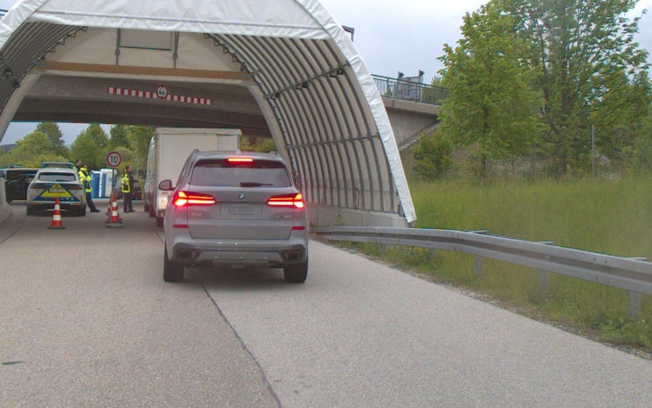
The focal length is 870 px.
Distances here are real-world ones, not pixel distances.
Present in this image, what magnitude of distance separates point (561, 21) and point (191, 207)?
26.8 meters

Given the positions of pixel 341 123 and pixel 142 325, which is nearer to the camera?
pixel 142 325

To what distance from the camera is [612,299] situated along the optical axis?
35.0ft

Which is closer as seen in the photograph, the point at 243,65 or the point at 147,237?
the point at 147,237

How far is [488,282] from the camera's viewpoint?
12518mm

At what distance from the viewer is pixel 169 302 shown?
32.6 feet

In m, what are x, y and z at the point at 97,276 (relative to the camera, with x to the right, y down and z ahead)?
(-3.21, 0.97, 12.07)

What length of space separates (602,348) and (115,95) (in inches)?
1372

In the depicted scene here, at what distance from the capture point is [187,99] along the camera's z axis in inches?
1681

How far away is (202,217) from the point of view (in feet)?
36.0

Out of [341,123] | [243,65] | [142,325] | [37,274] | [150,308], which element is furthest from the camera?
[243,65]

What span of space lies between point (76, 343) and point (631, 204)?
9.63 m

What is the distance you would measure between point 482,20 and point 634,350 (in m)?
24.2

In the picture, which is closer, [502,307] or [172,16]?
[502,307]

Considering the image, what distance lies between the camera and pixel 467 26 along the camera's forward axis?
98.9 feet

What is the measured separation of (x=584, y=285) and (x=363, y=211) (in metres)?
11.6

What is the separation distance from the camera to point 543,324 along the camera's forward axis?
360 inches

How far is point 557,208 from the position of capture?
16645mm

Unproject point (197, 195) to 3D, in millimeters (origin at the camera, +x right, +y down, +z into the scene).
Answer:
(-1656, -104, 11045)

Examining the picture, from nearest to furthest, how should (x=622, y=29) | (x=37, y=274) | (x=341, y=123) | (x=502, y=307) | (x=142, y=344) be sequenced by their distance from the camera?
(x=142, y=344)
(x=502, y=307)
(x=37, y=274)
(x=341, y=123)
(x=622, y=29)

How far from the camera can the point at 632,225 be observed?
1258 centimetres

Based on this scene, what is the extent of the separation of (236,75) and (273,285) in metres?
18.2

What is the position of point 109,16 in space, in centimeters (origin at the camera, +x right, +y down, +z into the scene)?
(-462, -382, 1814)
